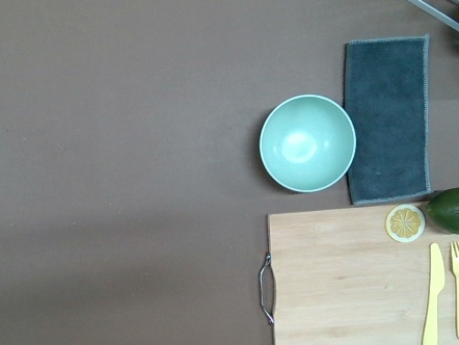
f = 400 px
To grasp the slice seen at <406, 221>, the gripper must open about 57 mm.
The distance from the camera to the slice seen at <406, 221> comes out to 599 mm.
